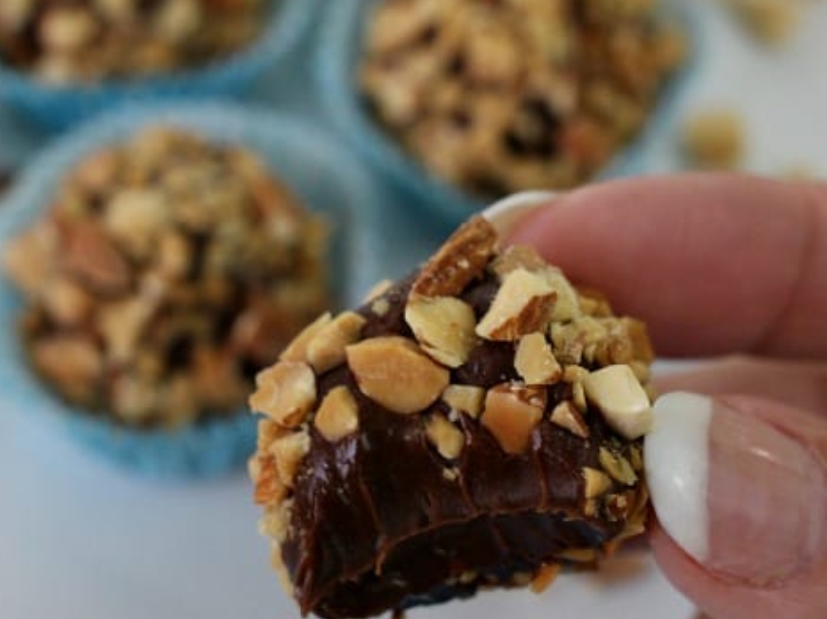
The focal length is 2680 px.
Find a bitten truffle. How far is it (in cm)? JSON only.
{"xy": [452, 434], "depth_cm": 18.8}
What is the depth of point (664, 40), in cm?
29.0
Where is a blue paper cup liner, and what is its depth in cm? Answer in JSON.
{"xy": [36, 194], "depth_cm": 27.1}
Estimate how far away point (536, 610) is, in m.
0.255
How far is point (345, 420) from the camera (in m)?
0.189
